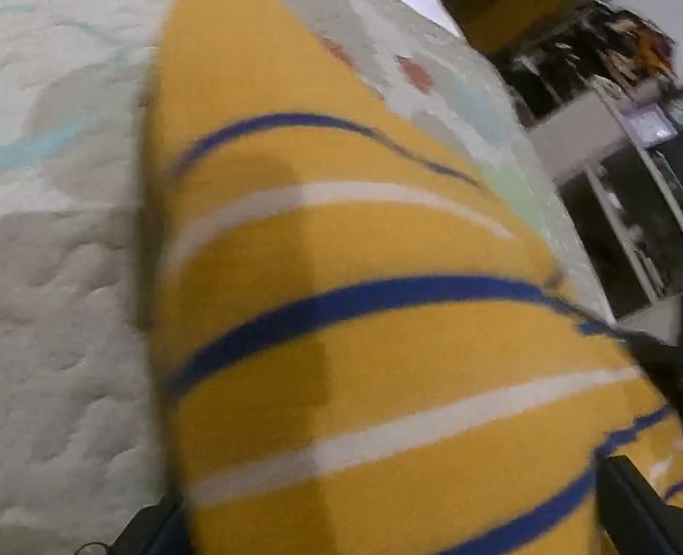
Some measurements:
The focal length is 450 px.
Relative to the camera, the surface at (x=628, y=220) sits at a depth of 1423 mm.
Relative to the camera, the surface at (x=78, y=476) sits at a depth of 87 mm.
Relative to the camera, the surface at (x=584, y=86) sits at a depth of 1760 mm.
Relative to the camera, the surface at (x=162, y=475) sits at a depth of 100 mm.
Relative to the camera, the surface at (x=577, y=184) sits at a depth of 1565 mm.
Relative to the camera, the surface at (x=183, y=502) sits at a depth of 83 mm.
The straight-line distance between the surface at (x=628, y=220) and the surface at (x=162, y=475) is 1757 mm.
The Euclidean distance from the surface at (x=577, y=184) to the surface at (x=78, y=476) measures 1831 mm.
